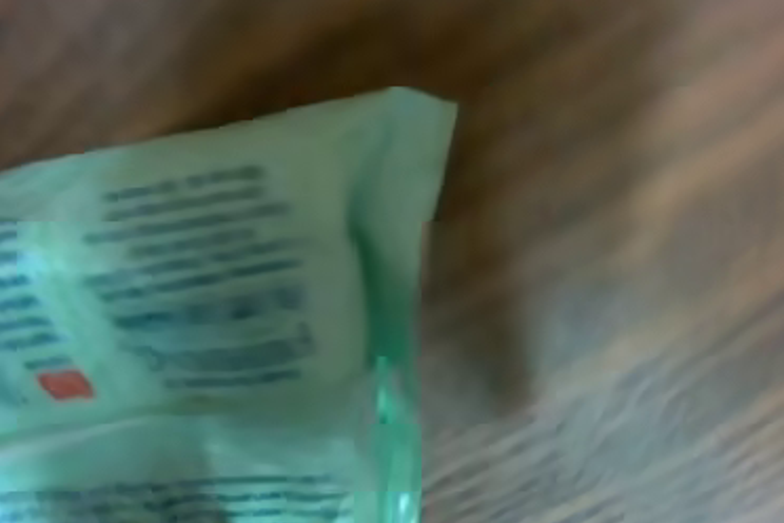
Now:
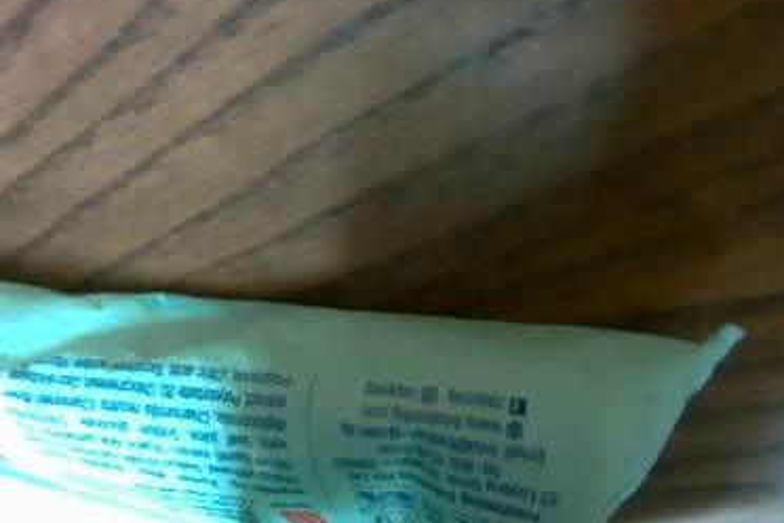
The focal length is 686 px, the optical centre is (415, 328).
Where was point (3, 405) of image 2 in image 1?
out of view
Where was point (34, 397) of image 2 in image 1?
out of view
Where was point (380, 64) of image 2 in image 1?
out of view
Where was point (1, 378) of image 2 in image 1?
out of view
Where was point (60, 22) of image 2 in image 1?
out of view
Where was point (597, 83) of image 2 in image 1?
out of view
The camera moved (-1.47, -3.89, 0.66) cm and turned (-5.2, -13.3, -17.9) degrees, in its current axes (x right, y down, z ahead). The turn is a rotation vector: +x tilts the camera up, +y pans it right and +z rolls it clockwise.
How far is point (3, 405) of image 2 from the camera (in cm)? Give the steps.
In image 1: out of view, so can't triangulate
Depth by eye: about 9.5 cm
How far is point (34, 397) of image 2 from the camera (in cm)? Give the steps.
In image 1: out of view, so can't triangulate
Depth by eye: about 9.2 cm
